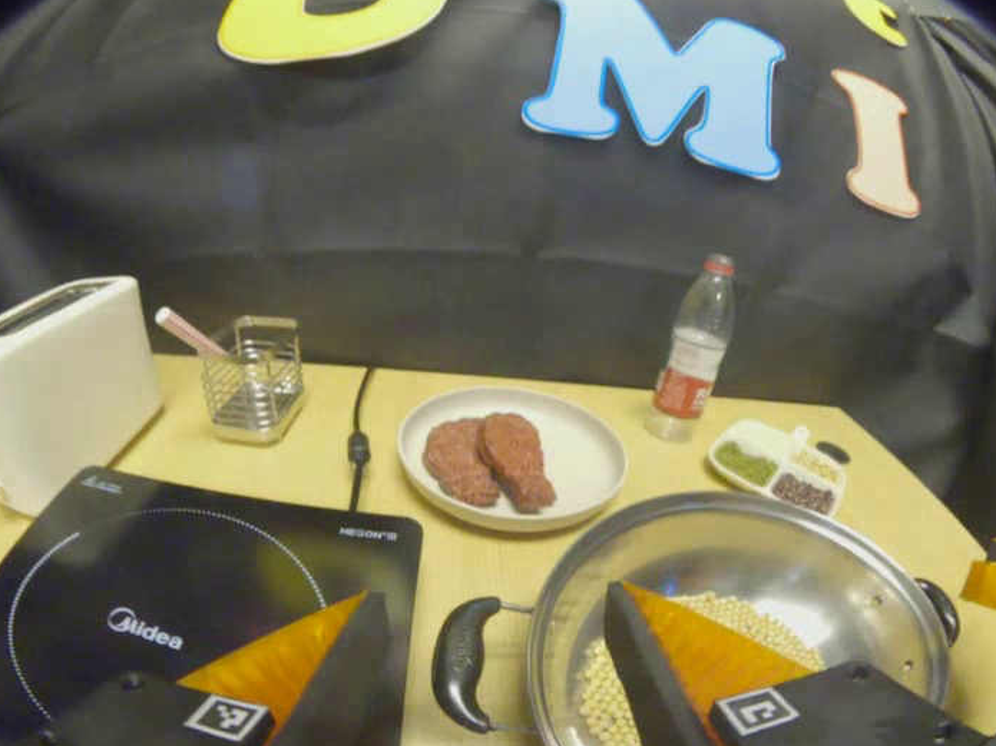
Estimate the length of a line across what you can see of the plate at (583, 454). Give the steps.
True span ≈ 21.4 cm
Edge pixels: (399, 441), (622, 478)
Apparent span = √((622 - 399)² + (478 - 441)²) = 226 px
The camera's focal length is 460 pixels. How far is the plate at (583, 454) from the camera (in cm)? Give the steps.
Distance from the camera = focal length × true span / apparent span = 460 × 21.4 / 226 = 43.6 cm
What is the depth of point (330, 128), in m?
0.432
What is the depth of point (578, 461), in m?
0.443
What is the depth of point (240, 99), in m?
0.380
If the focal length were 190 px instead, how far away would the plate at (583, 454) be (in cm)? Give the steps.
Distance from the camera = focal length × true span / apparent span = 190 × 21.4 / 226 = 18.0 cm
